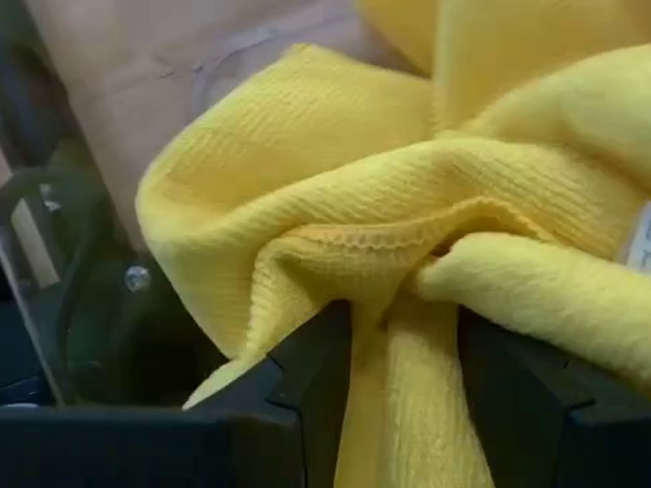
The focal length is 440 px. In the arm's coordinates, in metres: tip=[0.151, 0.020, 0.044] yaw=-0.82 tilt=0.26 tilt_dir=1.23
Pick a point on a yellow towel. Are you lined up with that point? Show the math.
Yellow towel: at (407, 194)
Going straight down, the gripper lands at: (410, 324)
Offset right in the image: about 0.000 m
Offset up in the image: about 0.032 m
Image right, in the arm's axes = (cos(yaw), sin(yaw)) = (cos(-0.82), sin(-0.82)) = (0.682, -0.731)
Image up, in the arm's axes = (-sin(yaw), cos(yaw)) = (0.731, 0.682)
Move = offset right * image right + offset up * image up = 0.000 * (0.682, -0.731) + 0.032 * (0.731, 0.682) = (0.023, 0.022) m
New position = tip + move = (0.151, 0.020) + (0.023, 0.022) = (0.174, 0.042) m
Length of the move = sqrt(0.023^2 + 0.022^2) = 0.032 m
Lined up (within 0.02 m)? 0.032 >= 0.02, so no
